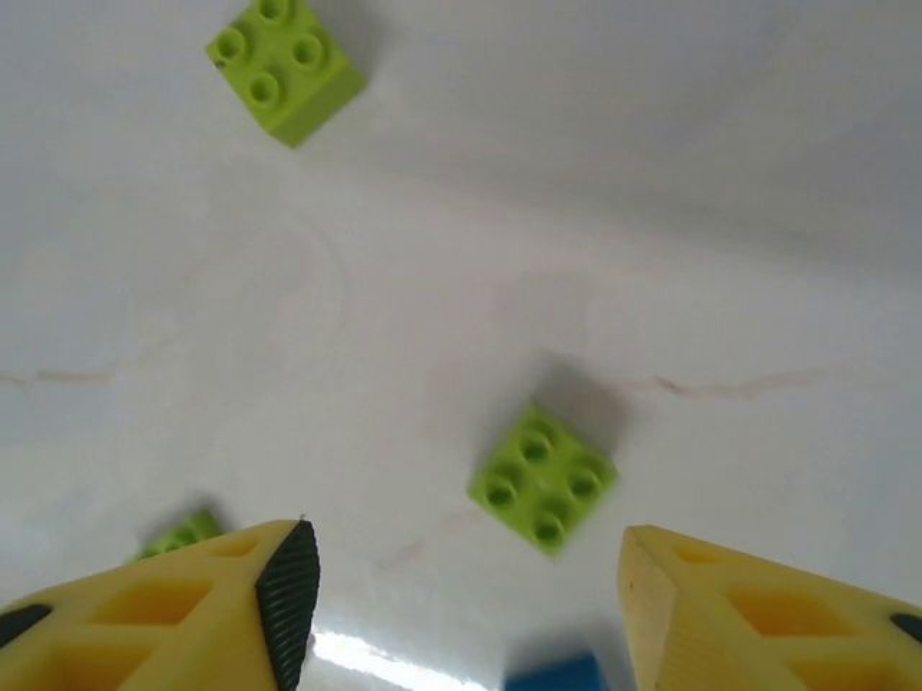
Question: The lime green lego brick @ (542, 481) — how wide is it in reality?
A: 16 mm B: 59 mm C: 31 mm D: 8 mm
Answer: C

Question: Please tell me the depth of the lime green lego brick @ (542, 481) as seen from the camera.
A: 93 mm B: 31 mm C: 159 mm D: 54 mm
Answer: C

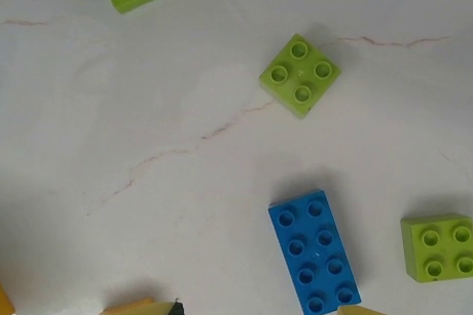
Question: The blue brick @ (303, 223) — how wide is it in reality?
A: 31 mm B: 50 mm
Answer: A

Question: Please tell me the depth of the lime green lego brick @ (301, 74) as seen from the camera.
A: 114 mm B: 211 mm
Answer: B

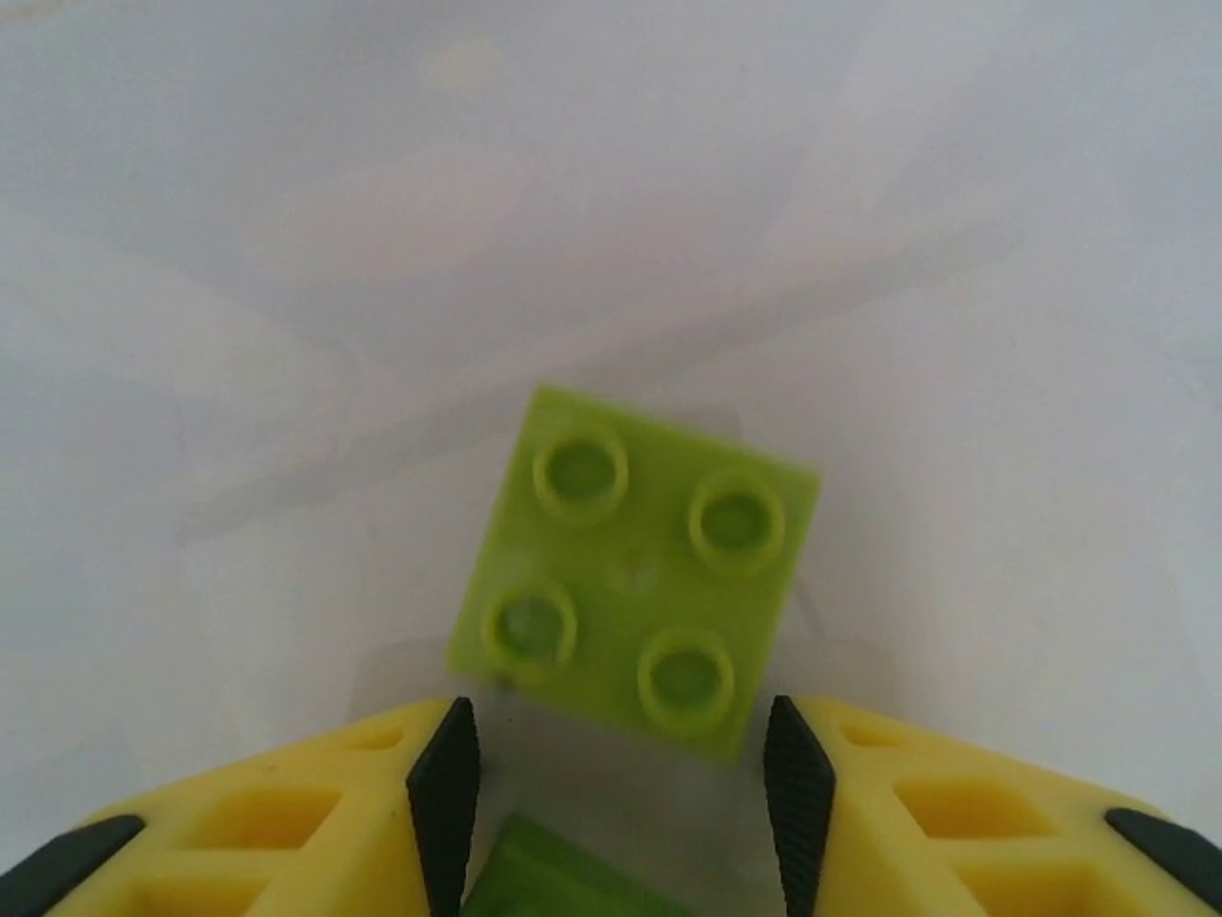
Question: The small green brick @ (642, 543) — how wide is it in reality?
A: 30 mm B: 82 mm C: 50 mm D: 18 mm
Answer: A

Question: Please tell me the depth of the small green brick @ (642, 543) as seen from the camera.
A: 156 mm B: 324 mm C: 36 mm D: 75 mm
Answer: D

